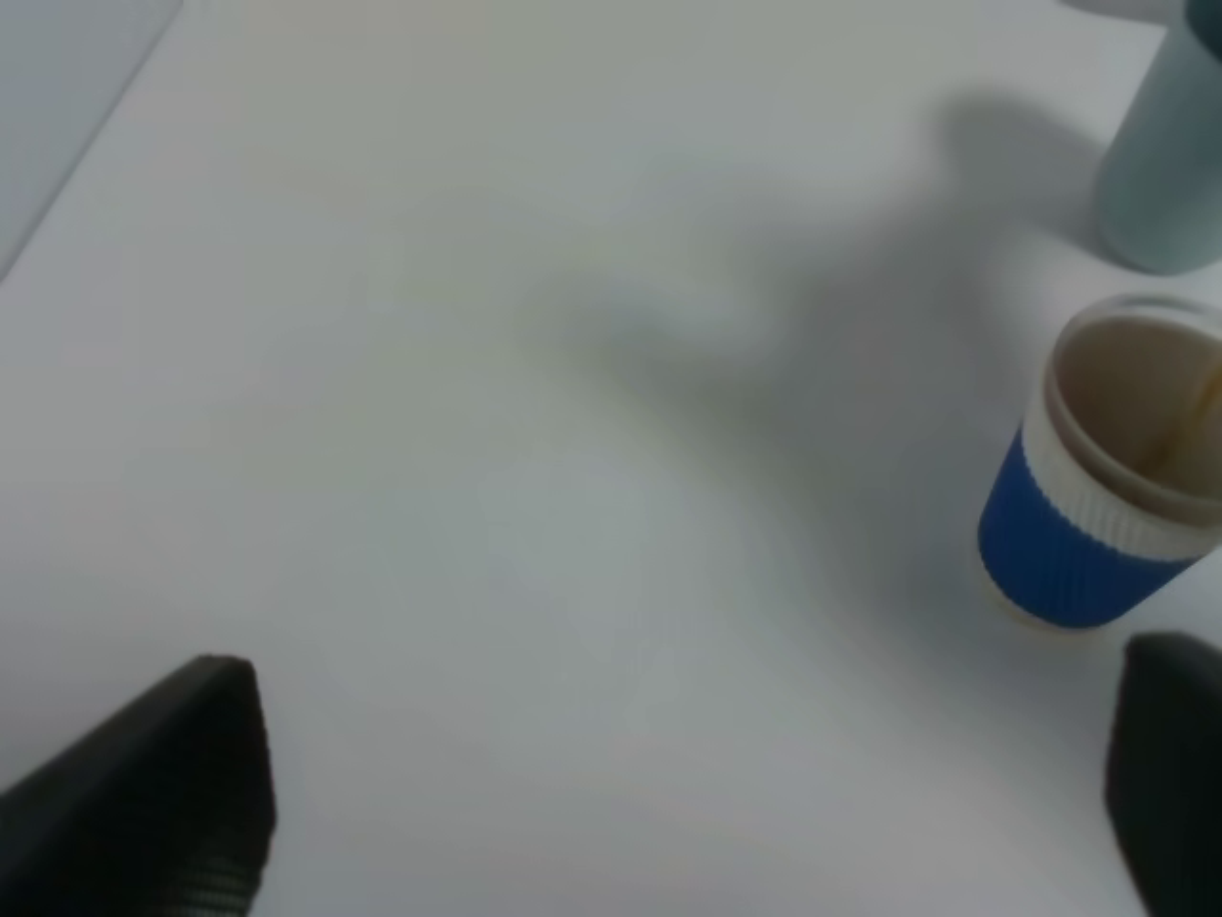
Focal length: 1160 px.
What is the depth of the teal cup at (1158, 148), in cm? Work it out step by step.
Real span ≈ 10.1 cm
Edges: (1158, 50), (1158, 274)
Span in the image = 274 - 50 = 224 px
Depth = focal length * real span / span in the image = 1160 * 10.1 / 224 = 52.3 cm
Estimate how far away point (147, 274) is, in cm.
53.5
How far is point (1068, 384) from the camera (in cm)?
37.8
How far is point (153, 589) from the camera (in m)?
0.44
